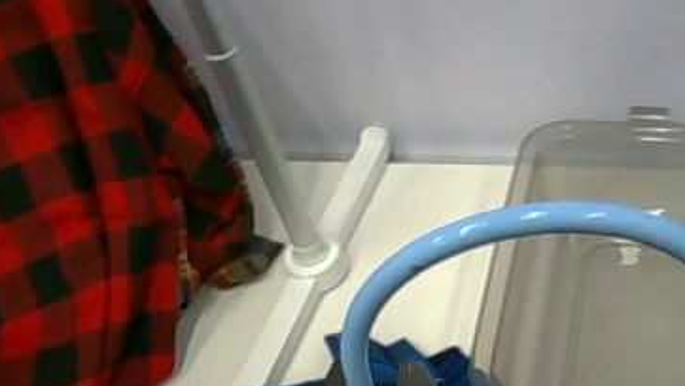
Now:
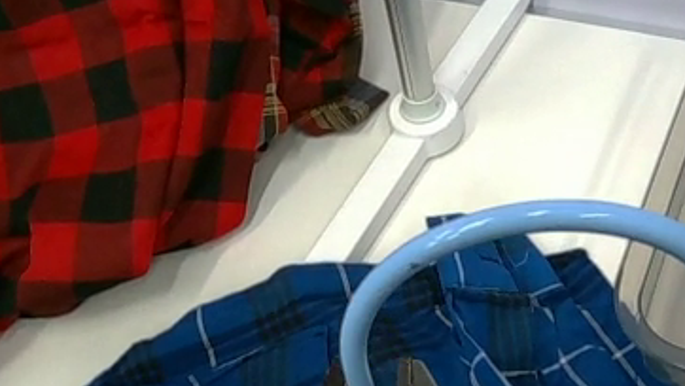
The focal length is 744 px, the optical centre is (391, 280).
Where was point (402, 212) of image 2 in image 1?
[306, 340]
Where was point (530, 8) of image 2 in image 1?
[390, 158]
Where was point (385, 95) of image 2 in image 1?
[280, 246]
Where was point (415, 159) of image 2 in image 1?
[310, 296]
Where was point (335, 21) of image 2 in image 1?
[229, 195]
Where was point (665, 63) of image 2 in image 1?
[501, 185]
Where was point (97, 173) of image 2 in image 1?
[43, 349]
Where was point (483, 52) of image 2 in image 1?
[355, 199]
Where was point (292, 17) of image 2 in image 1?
[193, 198]
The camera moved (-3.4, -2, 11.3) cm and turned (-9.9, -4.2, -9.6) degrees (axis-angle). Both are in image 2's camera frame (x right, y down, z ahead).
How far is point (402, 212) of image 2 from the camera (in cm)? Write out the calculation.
In image 1: (306, 340)
Lens distortion: small
Without the rotation = (306, 340) rotated by (9.9, 4.2, 9.6) degrees = (363, 201)
Shift in x = 363 − 402 = -39 px
Pixels from centre = 363 − 391 = -28 px
Depth = (focal length × move right − pixels from centre × move ahead) ÷ shift = (744 × (-3.4) − (-28) × 11.3) ÷ (-39) = (-2529.6 − (-316.4)) ÷ (-39) = -2213.2 ÷ (-39) = 56.7 cm
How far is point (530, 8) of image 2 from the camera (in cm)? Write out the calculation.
In image 1: (390, 158)
Lens distortion: small
Without the rotation = (390, 158) rotated by (9.9, 4.2, 9.6) degrees = (478, 27)
Shift in x = 478 − 530 = -52 px
Pixels from centre = 478 − 391 = 87 px
Depth = (focal length × move right − pixels from centre × move ahead) ÷ shift = (744 × (-3.4) − 87 × 11.3) ÷ (-52) = (-2529.6 − 983.1) ÷ (-52) = -3512.7 ÷ (-52) = 67.6 cm
